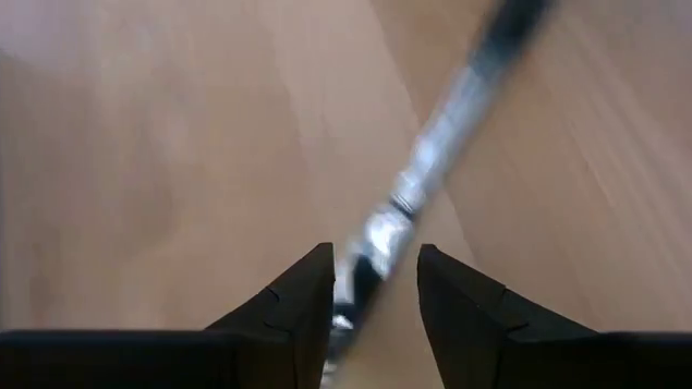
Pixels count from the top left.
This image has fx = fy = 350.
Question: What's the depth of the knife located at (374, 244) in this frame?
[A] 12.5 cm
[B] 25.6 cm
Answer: A

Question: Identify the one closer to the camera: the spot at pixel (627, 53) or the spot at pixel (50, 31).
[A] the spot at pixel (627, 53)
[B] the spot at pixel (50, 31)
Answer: A

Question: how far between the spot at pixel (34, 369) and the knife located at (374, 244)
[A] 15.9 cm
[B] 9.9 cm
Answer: B

